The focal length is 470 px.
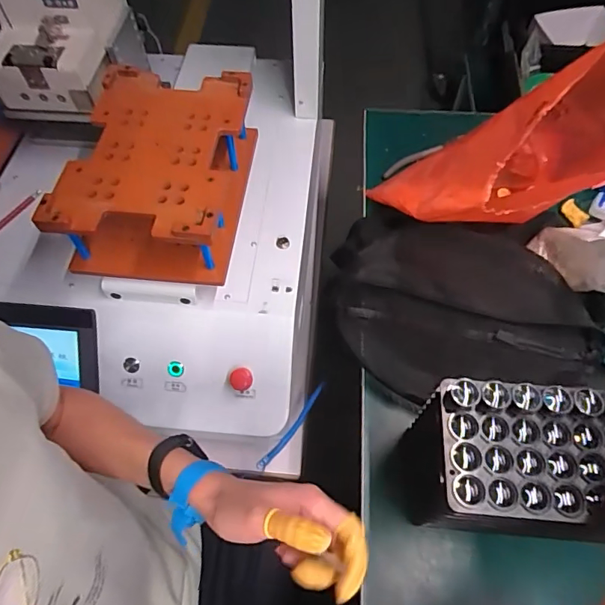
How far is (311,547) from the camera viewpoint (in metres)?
0.315

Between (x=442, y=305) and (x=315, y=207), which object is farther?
(x=315, y=207)

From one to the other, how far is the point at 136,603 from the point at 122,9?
0.746m

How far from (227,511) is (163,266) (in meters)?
0.318

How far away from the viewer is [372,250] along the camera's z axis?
57.9cm

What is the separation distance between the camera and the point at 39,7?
1.950 ft

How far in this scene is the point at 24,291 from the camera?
617mm

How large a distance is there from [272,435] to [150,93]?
1.562 ft

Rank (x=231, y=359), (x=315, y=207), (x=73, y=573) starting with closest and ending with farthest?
(x=73, y=573) → (x=231, y=359) → (x=315, y=207)

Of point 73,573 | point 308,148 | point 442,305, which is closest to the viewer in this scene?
point 73,573

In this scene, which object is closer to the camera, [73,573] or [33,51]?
[73,573]

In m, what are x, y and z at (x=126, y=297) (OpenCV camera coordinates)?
(-0.224, -0.006, 0.602)

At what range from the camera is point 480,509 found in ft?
1.121

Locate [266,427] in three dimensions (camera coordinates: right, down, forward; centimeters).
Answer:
(-4.8, 16.8, 63.1)

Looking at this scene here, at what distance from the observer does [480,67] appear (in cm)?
175.9

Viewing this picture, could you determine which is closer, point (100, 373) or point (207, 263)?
point (207, 263)

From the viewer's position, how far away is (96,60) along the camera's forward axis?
65.6 cm

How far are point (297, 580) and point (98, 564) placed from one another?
0.150m

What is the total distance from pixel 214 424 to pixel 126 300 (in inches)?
7.90

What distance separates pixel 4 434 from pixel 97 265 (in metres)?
0.316

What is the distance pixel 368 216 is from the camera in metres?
0.644

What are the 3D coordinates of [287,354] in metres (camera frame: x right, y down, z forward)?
(-0.019, 0.067, 0.607)

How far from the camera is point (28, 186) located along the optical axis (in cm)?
70.9
